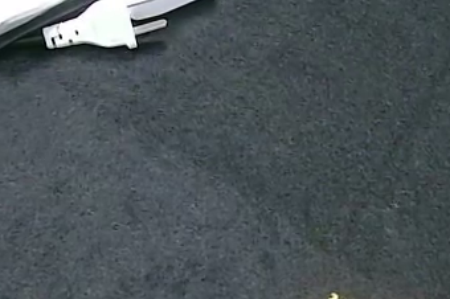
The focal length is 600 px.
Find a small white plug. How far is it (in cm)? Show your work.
Position in the image: (105, 24)
Opposite edges: (101, 1), (106, 47)
Size in the image = √((106 - 101)² + (47 - 1)²) = 46 px
Physical size ≈ 1.8 cm
Distance = focal length × physical size / size in the image = 600 × 1.8 / 46 = 23.5 cm
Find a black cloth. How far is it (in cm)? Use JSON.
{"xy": [372, 126], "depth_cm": 25.0}
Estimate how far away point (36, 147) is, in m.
0.228
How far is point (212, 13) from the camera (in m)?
0.280
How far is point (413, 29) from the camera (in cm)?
28.8
